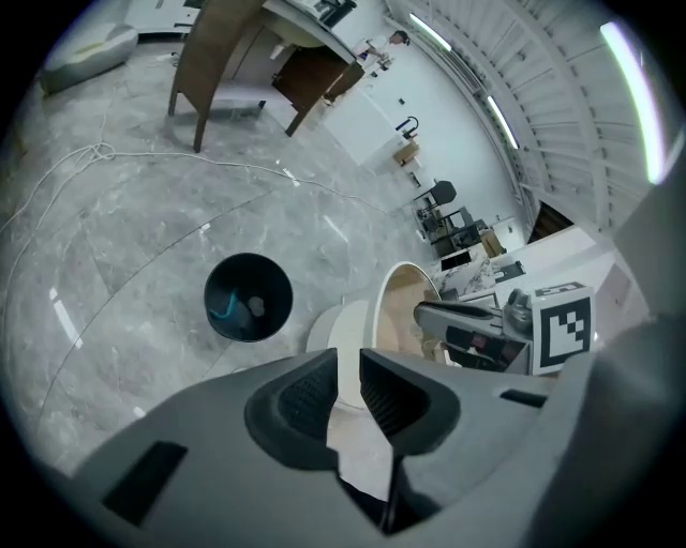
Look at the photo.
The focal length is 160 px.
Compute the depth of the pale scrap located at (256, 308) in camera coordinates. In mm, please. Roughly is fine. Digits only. 523
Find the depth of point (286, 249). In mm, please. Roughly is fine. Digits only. 719
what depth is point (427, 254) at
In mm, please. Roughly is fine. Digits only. 2295
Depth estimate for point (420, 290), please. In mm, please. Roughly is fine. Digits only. 652
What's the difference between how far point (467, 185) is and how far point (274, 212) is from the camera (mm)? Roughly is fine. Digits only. 2753
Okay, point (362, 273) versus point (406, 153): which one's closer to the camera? point (362, 273)
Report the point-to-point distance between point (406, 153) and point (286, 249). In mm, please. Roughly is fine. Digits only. 4202
